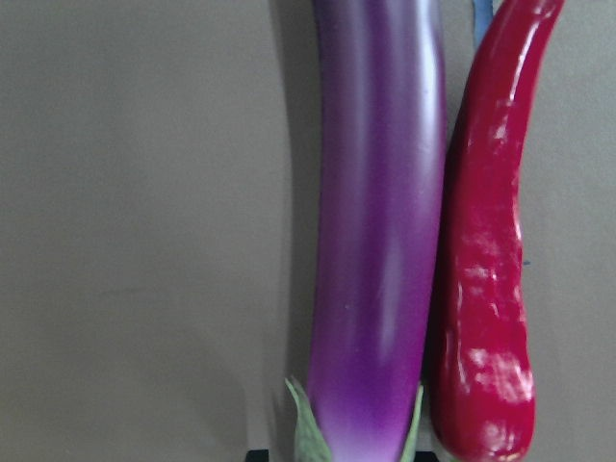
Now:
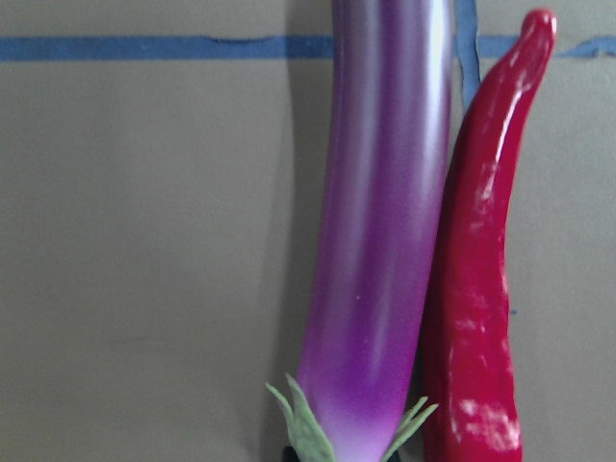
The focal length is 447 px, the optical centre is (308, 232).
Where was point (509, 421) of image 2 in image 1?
[521, 371]
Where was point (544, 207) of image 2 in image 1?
[560, 154]
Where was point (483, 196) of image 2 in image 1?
[496, 137]
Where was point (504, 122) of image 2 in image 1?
[521, 54]
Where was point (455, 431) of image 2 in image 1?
[464, 382]
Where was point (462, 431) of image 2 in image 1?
[471, 382]
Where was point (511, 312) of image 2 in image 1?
[524, 262]
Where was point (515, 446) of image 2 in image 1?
[528, 397]
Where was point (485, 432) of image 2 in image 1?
[496, 383]
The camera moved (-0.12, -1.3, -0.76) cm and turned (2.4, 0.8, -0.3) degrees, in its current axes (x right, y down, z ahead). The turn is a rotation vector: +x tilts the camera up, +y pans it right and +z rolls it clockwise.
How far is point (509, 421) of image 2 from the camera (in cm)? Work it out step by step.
In image 1: (521, 371)
Lens distortion: small
With the camera's turn undone = (521, 371) rotated by (-2.4, -0.8, 0.3) degrees = (516, 392)
Disparity in y = 392 - 421 = -29 px
Pixels from centre = 392 - 232 = 160 px
Depth = (focal length · move down - pixels from centre · move ahead) / disparity = (447 · (-1.3) - 160 · (-0.76)) / (-29) = (-581.1 - (-121.6)) / (-29) = -459.5 / (-29) = 15.8 cm
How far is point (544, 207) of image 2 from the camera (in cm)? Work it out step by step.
In image 1: (560, 154)
Lens distortion: small
With the camera's turn undone = (560, 154) rotated by (-2.4, -0.8, 0.3) degrees = (551, 175)
Disparity in y = 175 - 207 = -32 px
Pixels from centre = 175 - 232 = -57 px
Depth = (focal length · move down - pixels from centre · move ahead) / disparity = (447 · (-1.3) - (-57) · (-0.76)) / (-32) = (-581.1 - 43.32) / (-32) = -624.42 / (-32) = 19.5 cm
